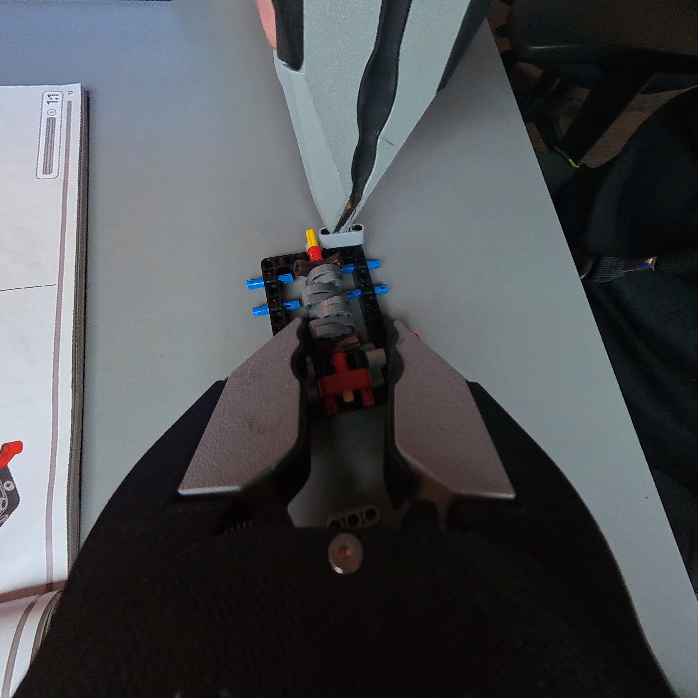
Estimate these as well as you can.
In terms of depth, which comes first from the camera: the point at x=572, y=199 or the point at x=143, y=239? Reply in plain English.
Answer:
I'd say the point at x=143, y=239.
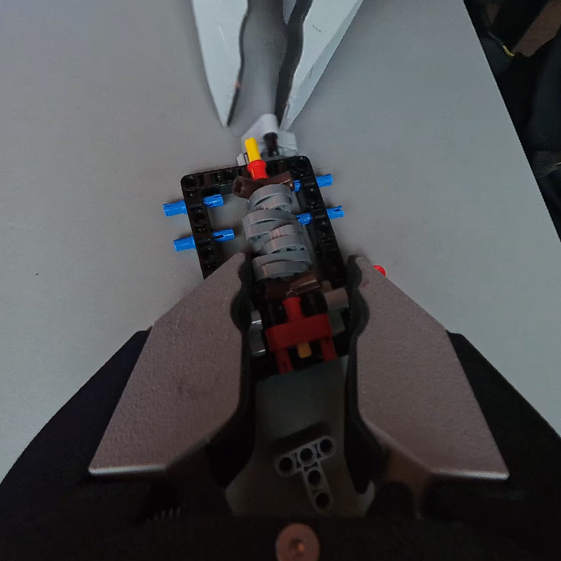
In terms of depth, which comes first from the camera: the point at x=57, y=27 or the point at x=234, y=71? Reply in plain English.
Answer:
I'd say the point at x=234, y=71.
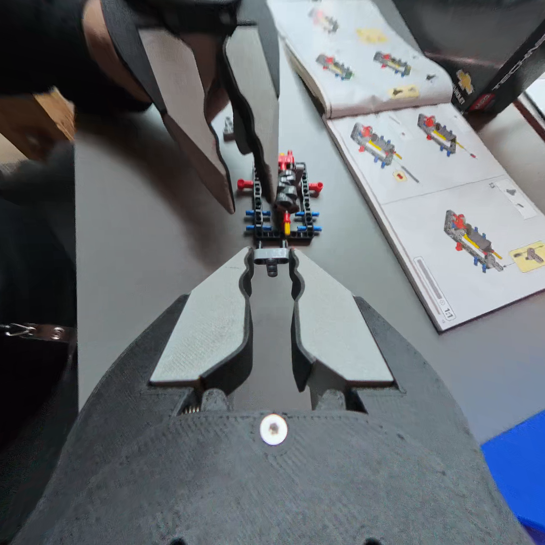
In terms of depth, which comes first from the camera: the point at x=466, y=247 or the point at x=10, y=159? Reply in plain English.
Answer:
I'd say the point at x=466, y=247.
